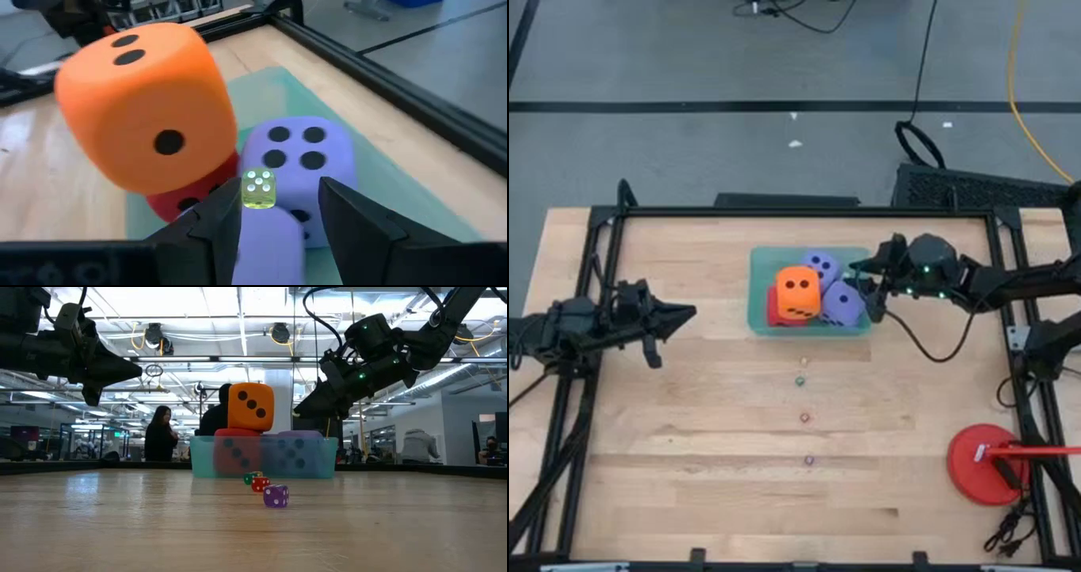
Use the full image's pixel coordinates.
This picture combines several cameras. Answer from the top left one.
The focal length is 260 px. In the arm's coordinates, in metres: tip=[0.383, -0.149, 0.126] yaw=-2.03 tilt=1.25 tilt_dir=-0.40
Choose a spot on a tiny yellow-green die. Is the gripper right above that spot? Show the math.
Tiny yellow-green die: pixel (259, 190)
Where the gripper would land: (287, 239)
Error right in the picture: about -0.008 m
Error up in the picture: about -0.003 m
Picture right, in the arm's axes = (cos(yaw), sin(yaw)) = (cos(-2.03), sin(-2.03)) = (-0.443, -0.896)
Picture up, in the arm's axes = (-sin(yaw), cos(yaw)) = (0.896, -0.443)
Move = error right * picture right + error up * picture up = -0.008 * (-0.443, -0.896) + (-0.003) * (0.896, -0.443) = (0.001, 0.008) m
New position = tip + move = (0.383, -0.149) + (0.001, 0.008) = (0.384, -0.141) m
Distance to move = sqrt(0.001^2 + 0.008^2) = 0.008 m
Lined up (within 0.02 m)? 0.008 < 0.02, so yes
